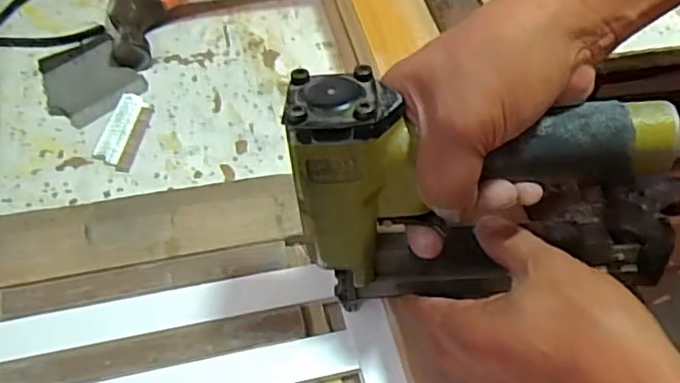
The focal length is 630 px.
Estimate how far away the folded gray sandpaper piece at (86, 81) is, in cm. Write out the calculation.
Edges: (51, 115), (132, 69)
Real size ≈ 7.6 cm
Apparent size = sqrt((132 - 51)^2 + (115 - 69)^2) = 93 px
Depth = focal length * real size / apparent size = 630 * 7.6 / 93 = 51.5 cm
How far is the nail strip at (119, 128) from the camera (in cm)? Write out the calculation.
Edges: (141, 96), (109, 164)
Real size ≈ 5.8 cm
Apparent size = sqrt((141 - 109)^2 + (164 - 96)^2) = 75 px
Depth = focal length * real size / apparent size = 630 * 5.8 / 75 = 48.7 cm
